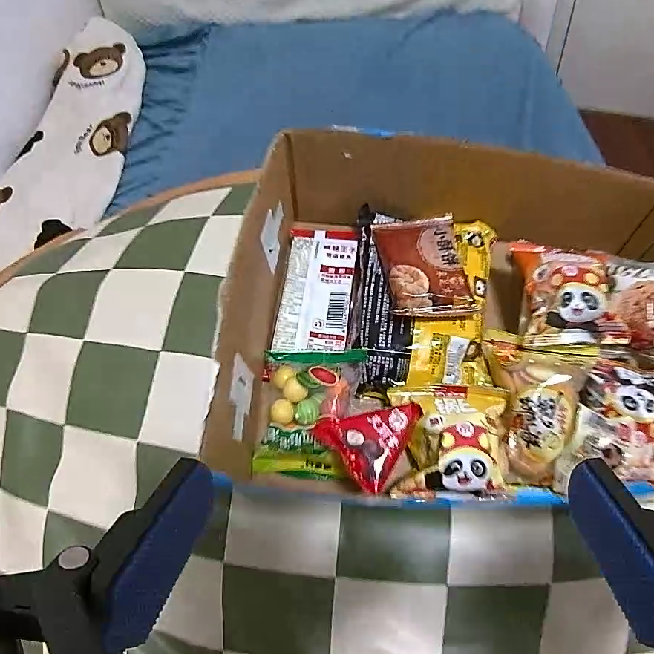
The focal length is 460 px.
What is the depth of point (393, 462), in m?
0.27
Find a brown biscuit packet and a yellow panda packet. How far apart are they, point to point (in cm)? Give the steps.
Brown biscuit packet: pixel (423, 266), depth ≈ 33.9 cm
Yellow panda packet: pixel (461, 444), depth ≈ 28.8 cm
Gap across the image ≈ 12.4 cm
Depth gap = 33.9 − 28.8 = 5.1 cm
Straight-line distance = √(gap across the image² + depth gap²) = √(12.4² + 5.1²) = 13.4 cm
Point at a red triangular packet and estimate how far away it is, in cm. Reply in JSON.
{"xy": [375, 439], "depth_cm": 27.6}
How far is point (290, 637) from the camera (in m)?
0.27
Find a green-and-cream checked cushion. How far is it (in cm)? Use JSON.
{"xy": [89, 361], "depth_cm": 32.6}
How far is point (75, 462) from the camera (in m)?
0.29
